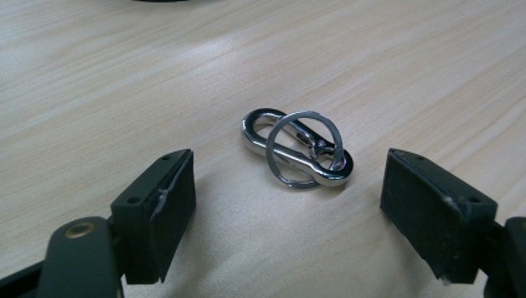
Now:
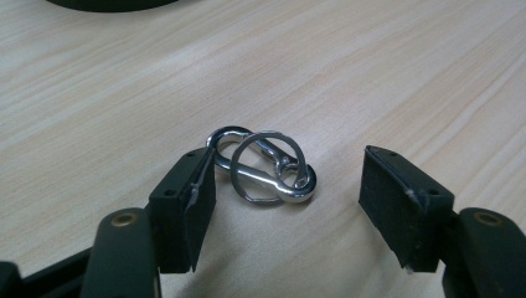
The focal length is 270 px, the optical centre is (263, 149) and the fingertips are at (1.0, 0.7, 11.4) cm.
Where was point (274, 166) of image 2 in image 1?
[310, 149]
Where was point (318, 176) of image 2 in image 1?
[354, 163]
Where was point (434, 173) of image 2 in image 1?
[477, 170]
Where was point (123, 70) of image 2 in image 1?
[164, 53]
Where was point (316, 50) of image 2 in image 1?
[354, 43]
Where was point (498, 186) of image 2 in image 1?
out of view
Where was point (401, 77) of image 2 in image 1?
[442, 73]
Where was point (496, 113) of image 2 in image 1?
out of view
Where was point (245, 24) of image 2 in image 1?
[283, 16]
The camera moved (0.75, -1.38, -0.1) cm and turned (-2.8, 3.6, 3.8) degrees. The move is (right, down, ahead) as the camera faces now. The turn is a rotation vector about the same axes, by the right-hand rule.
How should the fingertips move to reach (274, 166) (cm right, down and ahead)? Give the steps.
Match in image 1: (310, 149)
Lens distortion: small
Without the rotation = (310, 149) rotated by (2.8, -3.6, -3.8) degrees = (292, 133)
Disparity in y = 133 − 166 = -33 px
Pixels from centre = 133 − 149 = -16 px
Depth = (focal length × move down − pixels from centre × move ahead) ÷ disparity = (270 × (-1.38) − (-16) × (-0.1)) ÷ (-33) = (-372.6 − 1.6) ÷ (-33) = -374.2 ÷ (-33) = 11.3 cm
Right of the camera = (x − centre x) × depth ÷ focal length = (274 − 263) × 11.3 ÷ 270 = 0.5 cm
Down from the camera = (y − centre y) × depth ÷ focal length = (166 − 149) × 11.3 ÷ 270 = 0.7 cm
From the fingertips = (right, down, depth) − fingertips = (0.5, 0.7, 11.3) − (1.0, 0.7, 11.4) = (-0.5, 0.0, -0.1) cm
Between the fingers? yes
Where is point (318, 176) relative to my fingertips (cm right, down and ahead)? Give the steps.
Match in image 1: (354, 163)
Lens distortion: small
Without the rotation = (354, 163) rotated by (2.8, -3.6, -3.8) degrees = (336, 144)
Disparity in y = 144 − 176 = -32 px
Pixels from centre = 144 − 149 = -5 px
Depth = (focal length × move down − pixels from centre × move ahead) ÷ disparity = (270 × (-1.38) − (-5) × (-0.1)) ÷ (-32) = (-372.6 − 0.5) ÷ (-32) = -373.1 ÷ (-32) = 11.7 cm
Right of the camera = (x − centre x) × depth ÷ focal length = (318 − 263) × 11.7 ÷ 270 = 2.4 cm
Down from the camera = (y − centre y) × depth ÷ focal length = (176 − 149) × 11.7 ÷ 270 = 1.2 cm
From the fingertips = (right, down, depth) − fingertips = (2.4, 1.2, 11.7) − (1.0, 0.7, 11.4) = (1.4, 0.5, 0.3) cm
Between the fingers? yes
